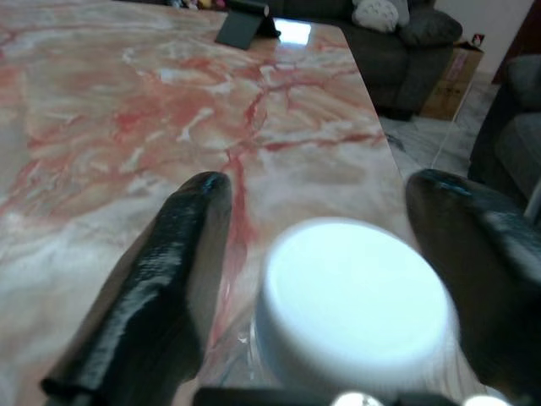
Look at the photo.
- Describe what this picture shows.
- A gripper with two dark fingers is around an object with a round white top, above a marbled table, with dark seating in the background.
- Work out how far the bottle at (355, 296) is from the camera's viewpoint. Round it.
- Close to 6 centimetres.
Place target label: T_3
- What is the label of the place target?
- T_3
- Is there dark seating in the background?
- Yes, there is.
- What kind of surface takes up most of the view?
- A shiny marbled tabletop
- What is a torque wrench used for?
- It tightens a bolt or nut to a set amount of torque.
